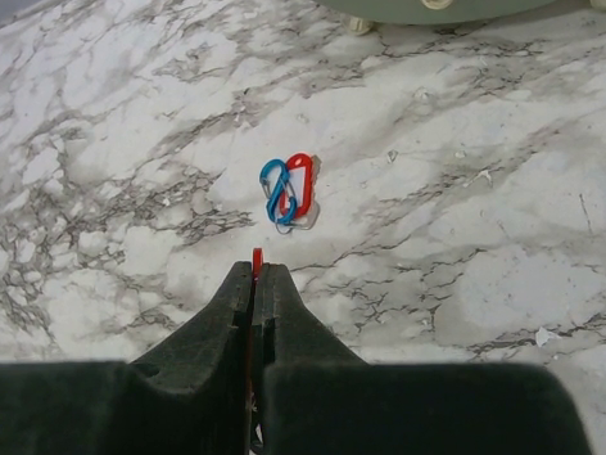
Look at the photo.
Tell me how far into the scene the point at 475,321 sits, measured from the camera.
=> roughly 25.7 centimetres
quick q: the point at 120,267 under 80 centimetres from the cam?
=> yes
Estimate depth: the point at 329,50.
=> roughly 37.2 centimetres
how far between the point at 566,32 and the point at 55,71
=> roughly 52.5 centimetres
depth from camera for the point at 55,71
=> roughly 56.8 centimetres
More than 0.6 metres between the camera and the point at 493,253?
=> no
